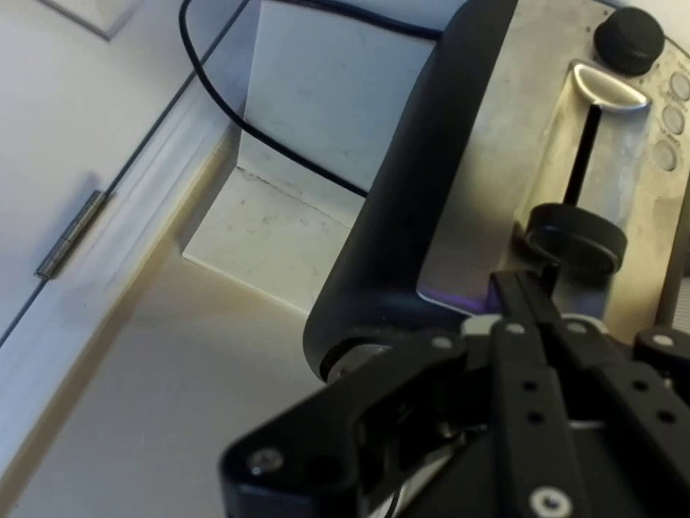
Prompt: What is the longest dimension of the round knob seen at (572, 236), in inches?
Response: Somewhere around 1.3 in.

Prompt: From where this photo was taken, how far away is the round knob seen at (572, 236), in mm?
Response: 169 mm or so.

